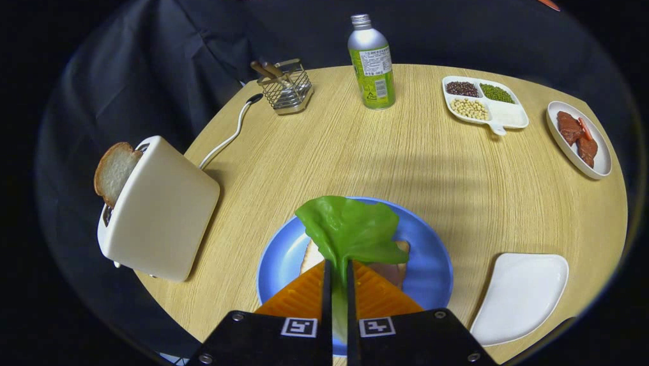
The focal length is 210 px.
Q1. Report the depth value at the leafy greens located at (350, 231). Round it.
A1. 16cm

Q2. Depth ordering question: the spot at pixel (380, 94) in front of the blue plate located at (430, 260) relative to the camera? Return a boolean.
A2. false

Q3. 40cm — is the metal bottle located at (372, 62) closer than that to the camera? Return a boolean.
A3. true

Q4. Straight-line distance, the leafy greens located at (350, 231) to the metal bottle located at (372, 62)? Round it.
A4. 28cm

